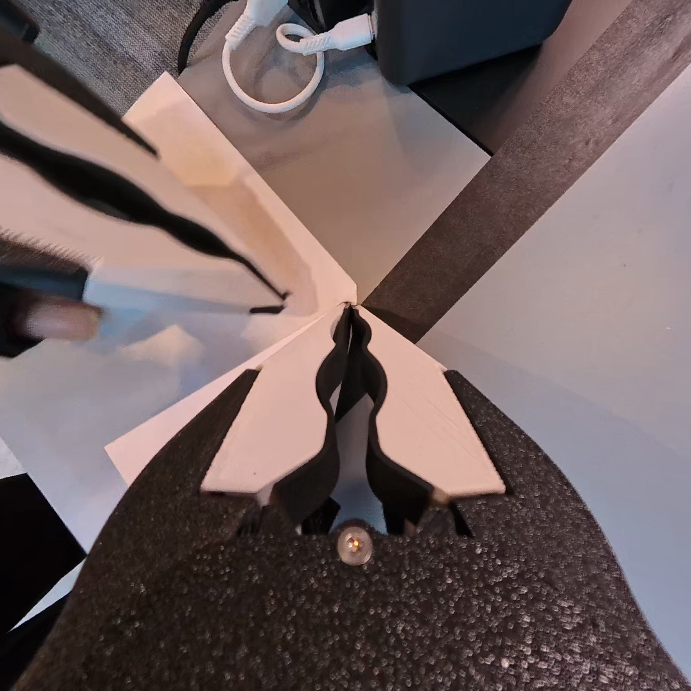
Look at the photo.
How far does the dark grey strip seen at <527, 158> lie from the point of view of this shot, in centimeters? 13.6 centimeters.
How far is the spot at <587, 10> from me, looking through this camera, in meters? 0.129 meters.
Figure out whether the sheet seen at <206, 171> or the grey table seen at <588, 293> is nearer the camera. The grey table.
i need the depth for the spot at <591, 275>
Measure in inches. 5.3 inches.
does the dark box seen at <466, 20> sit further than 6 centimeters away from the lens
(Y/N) Y.
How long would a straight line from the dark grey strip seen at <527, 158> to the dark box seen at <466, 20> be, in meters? 0.056 meters.
